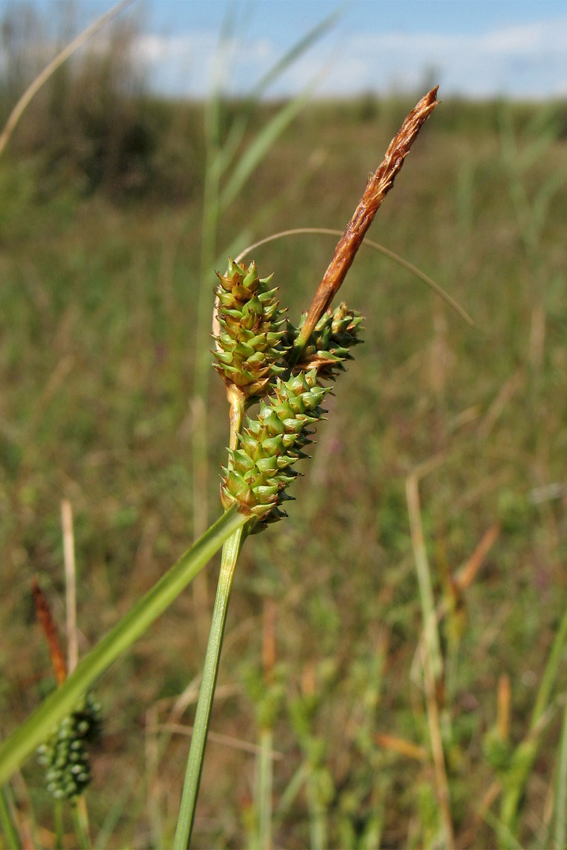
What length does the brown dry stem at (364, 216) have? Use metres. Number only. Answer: 0.022
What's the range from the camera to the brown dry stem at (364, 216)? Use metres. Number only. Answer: 0.074
